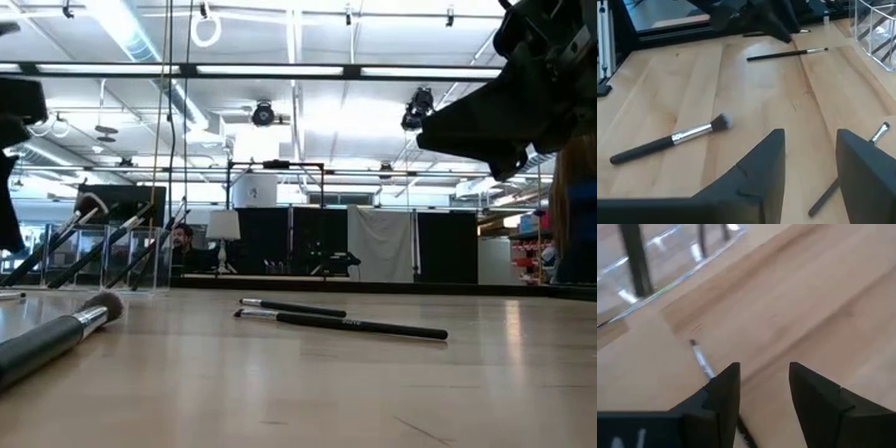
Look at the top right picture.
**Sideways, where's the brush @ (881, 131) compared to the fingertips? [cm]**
9.2 cm to the right

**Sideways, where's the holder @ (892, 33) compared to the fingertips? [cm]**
13.5 cm to the right

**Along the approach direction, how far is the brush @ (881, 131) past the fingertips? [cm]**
17.3 cm

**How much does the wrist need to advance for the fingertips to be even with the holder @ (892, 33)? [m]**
0.296 m

